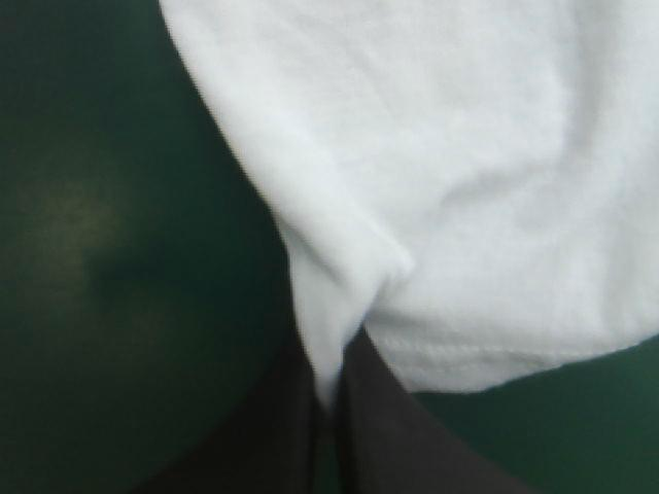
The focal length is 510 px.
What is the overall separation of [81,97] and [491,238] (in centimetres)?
9.4

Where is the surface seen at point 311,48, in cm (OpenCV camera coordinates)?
(-0.3, -3.7, 10.9)

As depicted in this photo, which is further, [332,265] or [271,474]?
[332,265]

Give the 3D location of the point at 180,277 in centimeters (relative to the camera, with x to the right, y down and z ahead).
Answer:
(-3.2, 1.2, 11.4)

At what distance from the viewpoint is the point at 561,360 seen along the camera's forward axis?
0.123 meters

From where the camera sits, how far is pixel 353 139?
4.47 inches

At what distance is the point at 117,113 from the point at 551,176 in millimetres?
97

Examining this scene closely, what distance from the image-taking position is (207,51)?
10.3cm

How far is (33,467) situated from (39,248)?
2.22 inches

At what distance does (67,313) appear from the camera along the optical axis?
115mm

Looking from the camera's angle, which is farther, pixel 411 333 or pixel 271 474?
pixel 411 333

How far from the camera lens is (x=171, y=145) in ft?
0.350

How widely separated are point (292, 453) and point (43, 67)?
86 millimetres

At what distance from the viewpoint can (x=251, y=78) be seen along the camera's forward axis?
10.6 centimetres

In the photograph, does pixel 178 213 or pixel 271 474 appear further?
pixel 178 213

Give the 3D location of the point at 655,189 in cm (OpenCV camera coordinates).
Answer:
(7.8, -0.8, 12.2)

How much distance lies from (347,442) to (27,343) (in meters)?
0.078

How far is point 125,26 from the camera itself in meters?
0.101

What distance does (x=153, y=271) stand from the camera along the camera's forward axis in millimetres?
113

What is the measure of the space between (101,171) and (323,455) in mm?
85

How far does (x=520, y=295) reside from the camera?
120 mm
